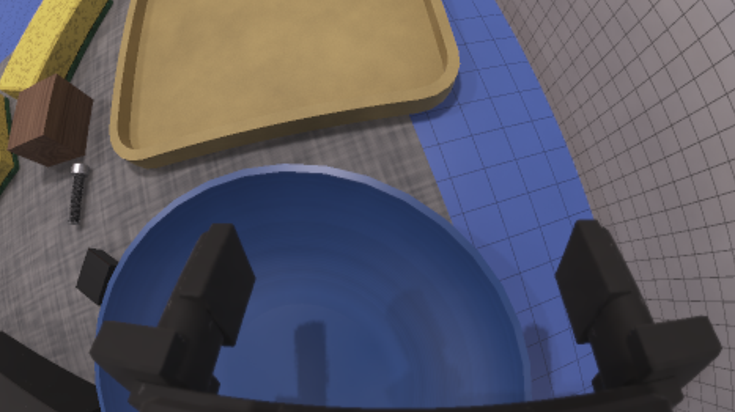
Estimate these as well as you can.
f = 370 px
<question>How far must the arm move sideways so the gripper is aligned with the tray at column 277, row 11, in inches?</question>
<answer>3.0 inches left</answer>
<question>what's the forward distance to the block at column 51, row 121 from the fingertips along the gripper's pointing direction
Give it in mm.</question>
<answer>77 millimeters</answer>
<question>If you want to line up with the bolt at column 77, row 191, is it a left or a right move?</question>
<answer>left</answer>
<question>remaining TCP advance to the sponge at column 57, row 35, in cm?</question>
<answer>13.3 centimeters</answer>
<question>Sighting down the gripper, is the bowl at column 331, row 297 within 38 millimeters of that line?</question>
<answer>no</answer>
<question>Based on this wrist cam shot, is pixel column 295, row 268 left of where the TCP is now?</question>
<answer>yes</answer>
